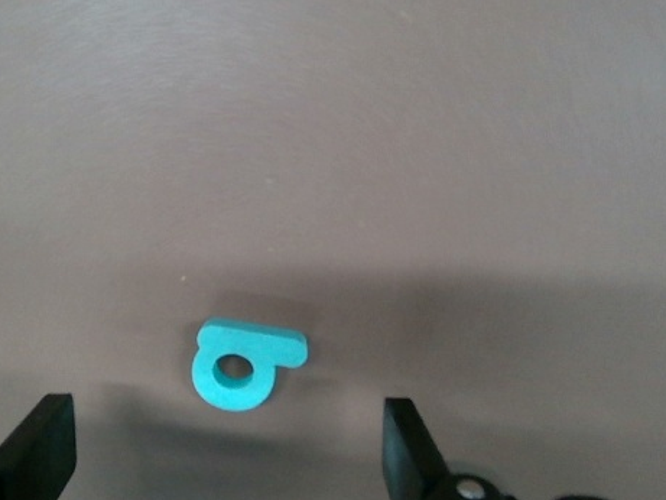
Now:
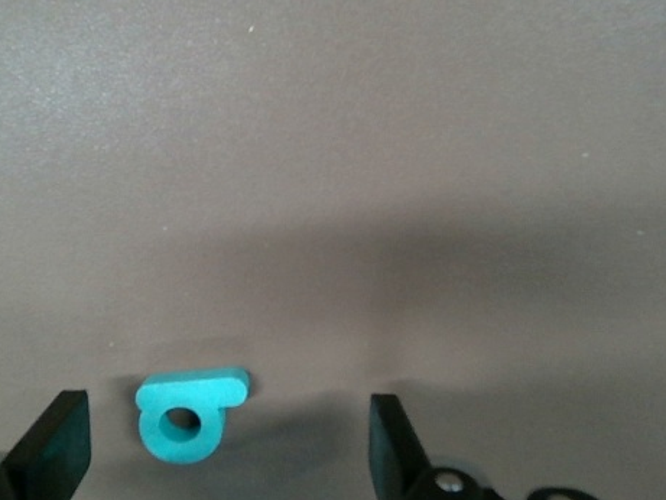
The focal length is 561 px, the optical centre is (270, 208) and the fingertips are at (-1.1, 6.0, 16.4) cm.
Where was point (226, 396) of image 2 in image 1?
[285, 356]
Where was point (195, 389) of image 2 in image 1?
[257, 341]
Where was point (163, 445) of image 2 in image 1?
[212, 387]
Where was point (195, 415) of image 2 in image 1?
[250, 366]
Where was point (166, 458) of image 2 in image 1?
[211, 401]
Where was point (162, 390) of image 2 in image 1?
[225, 334]
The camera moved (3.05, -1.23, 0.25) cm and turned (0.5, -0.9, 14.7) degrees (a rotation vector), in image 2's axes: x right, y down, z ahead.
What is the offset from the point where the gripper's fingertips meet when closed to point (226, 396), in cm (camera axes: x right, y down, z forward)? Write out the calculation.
Same point in image 1: (285, 356)
Lens distortion: small
Corrected for the turn = (285, 356) rotated by (-0.5, 0.9, -14.7) degrees = (332, 352)
Disparity in x = 332 - 226 = 106 px
Pixels from centre = 332 - 270 = 62 px
Depth = (focal length * move right - pixels from centre * move ahead) / disparity = (561 * 3.05 - 62 * 0.25) / 106 = (1711.05 - 15.5) / 106 = 1695.55 / 106 = 16.0 cm
Right of the camera = (x - centre x) * depth / focal length = (226 - 270) * 16.0 / 561 = -1.3 cm
Down from the camera = (y - centre y) * depth / focal length = (396 - 208) * 16.0 / 561 = 5.4 cm
Offset = (right, down, depth) - fingertips = (-1.3, 5.4, 16.0) - (-1.1, 6.0, 16.4) = (-0.2, -0.6, -0.4) cm
Between the fingers? yes
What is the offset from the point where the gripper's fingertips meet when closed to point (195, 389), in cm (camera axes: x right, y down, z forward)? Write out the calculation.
Same point in image 1: (257, 341)
Lens distortion: small
Corrected for the turn = (257, 341) rotated by (-0.5, 0.9, -14.7) degrees = (301, 344)
Disparity in x = 301 - 195 = 106 px
Pixels from centre = 301 - 270 = 31 px
Depth = (focal length * move right - pixels from centre * move ahead) / disparity = (561 * 3.05 - 31 * 0.25) / 106 = (1711.05 - 7.75) / 106 = 1703.3 / 106 = 16.1 cm
Right of the camera = (x - centre x) * depth / focal length = (195 - 270) * 16.1 / 561 = -2.2 cm
Down from the camera = (y - centre y) * depth / focal length = (389 - 208) * 16.1 / 561 = 5.2 cm
Offset = (right, down, depth) - fingertips = (-2.2, 5.2, 16.1) - (-1.1, 6.0, 16.4) = (-1.1, -0.8, -0.3) cm
Between the fingers? yes
